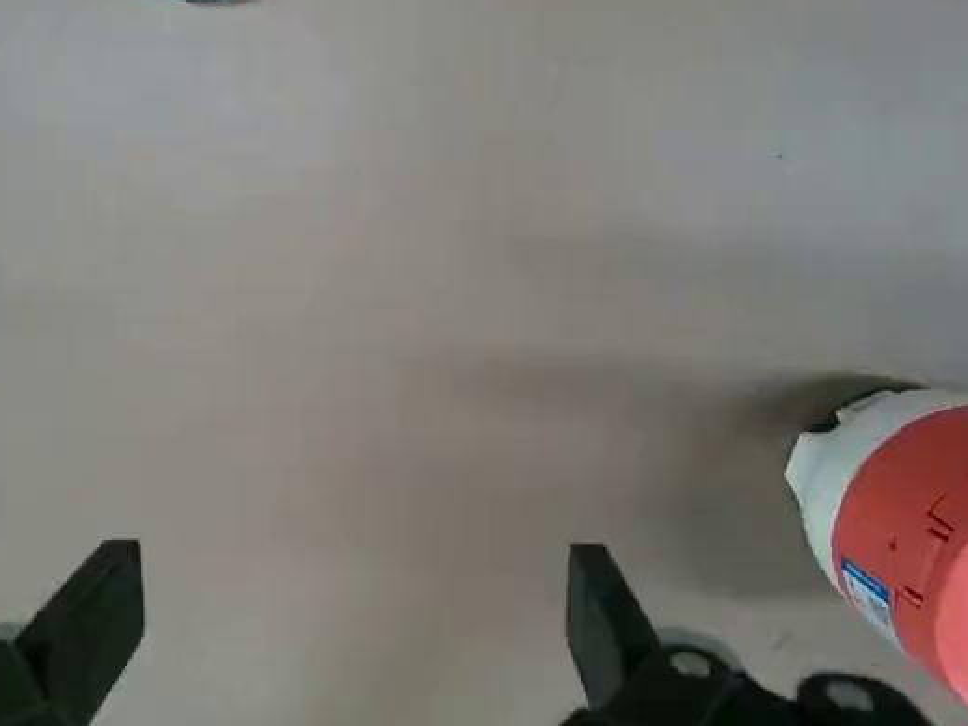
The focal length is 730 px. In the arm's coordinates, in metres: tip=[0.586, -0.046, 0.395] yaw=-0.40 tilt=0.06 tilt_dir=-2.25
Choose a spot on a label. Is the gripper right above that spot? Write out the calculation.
Label: at (868, 592)
Going straight down, the gripper lands at: (404, 290)
Gap right in the picture ≈ 0.290 m
Gap up in the picture ≈ -0.173 m
Picture right, in the arm's axes = (cos(yaw), sin(yaw)) = (cos(-0.40), sin(-0.40)) = (0.921, -0.389)
Picture up, in the arm's axes = (-sin(yaw), cos(yaw)) = (0.389, 0.921)
Move = gap right * picture right + gap up * picture up = 0.290 * (0.921, -0.389) + (-0.173) * (0.389, 0.921) = (0.200, -0.272) m
New position = tip + move = (0.586, -0.046) + (0.200, -0.272) = (0.786, -0.318) m
Length of the move = sqrt(0.200^2 + (-0.272)^2) = 0.338 m
Lined up (within 0.02 m)? 0.338 >= 0.02, so no
